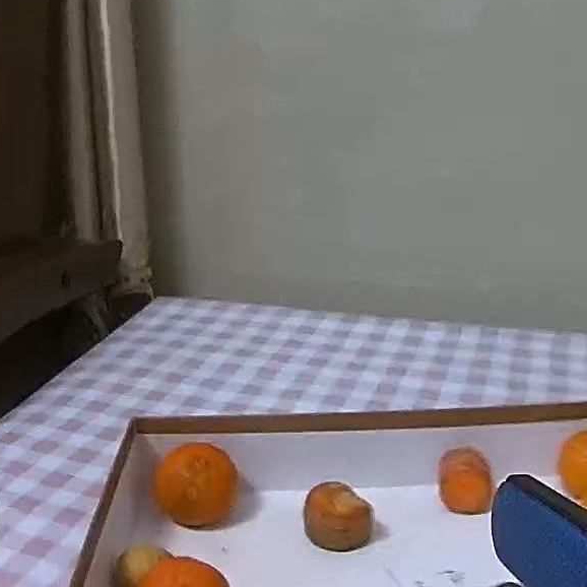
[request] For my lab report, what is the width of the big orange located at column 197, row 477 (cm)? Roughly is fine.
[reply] 4 cm wide.
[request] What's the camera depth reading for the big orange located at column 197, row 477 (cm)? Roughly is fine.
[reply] Roughly 36 cm from the viewpoint.
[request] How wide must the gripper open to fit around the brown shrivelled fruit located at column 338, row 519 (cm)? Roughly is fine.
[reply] Around 3 cm across.
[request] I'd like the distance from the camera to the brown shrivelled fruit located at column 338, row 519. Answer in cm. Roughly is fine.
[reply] Maybe 34 cm.
